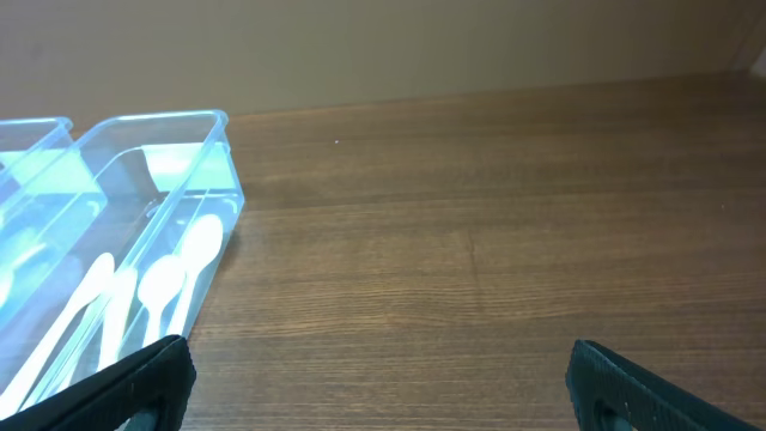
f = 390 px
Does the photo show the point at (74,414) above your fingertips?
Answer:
No.
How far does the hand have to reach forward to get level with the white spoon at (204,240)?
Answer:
About 24.2 cm.
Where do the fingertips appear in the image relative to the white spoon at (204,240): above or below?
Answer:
In the image, the fingertips are below the white spoon at (204,240).
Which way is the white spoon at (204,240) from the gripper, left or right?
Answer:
Left, no doubt.
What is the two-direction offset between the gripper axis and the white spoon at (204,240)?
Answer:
It's 16.3 cm to the left and 9.9 cm down in the gripper's frame.
